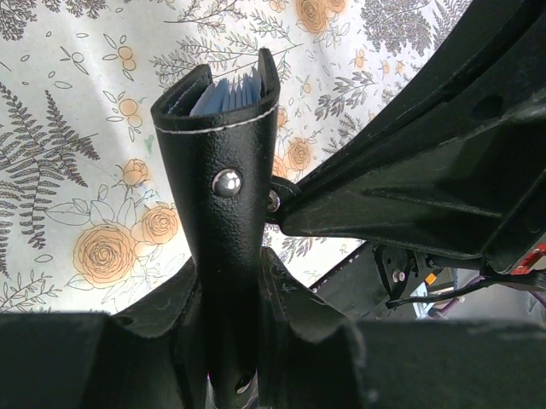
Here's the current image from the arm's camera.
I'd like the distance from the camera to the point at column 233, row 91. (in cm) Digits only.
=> 8.9
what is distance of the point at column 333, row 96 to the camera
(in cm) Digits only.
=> 37.1
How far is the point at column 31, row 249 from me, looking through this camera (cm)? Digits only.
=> 20.0
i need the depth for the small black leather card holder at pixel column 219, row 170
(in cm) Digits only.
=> 7.7
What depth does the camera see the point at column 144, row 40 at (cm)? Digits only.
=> 24.7
